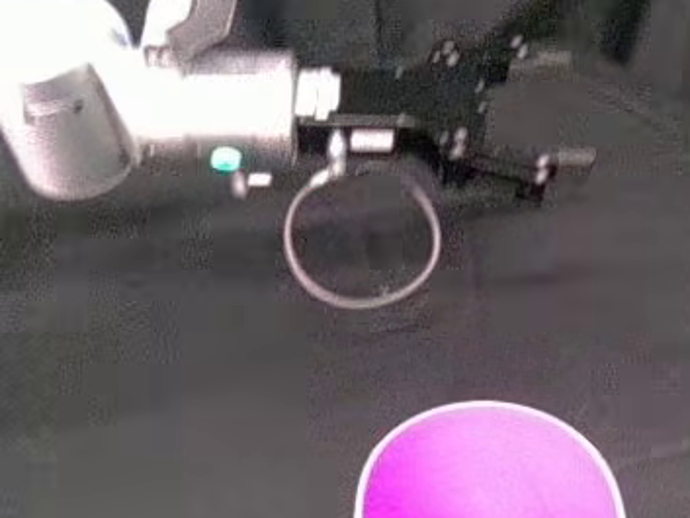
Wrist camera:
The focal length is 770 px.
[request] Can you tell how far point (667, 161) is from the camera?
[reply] 0.588 metres
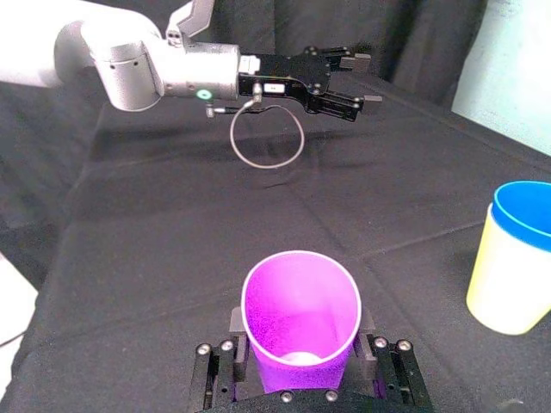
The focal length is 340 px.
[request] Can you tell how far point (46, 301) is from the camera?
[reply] 0.269 metres
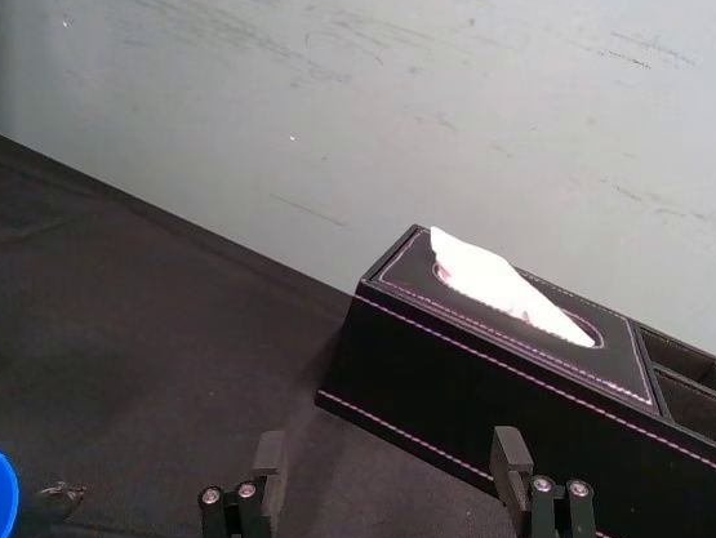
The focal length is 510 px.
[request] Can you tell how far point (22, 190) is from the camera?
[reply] 0.442 metres
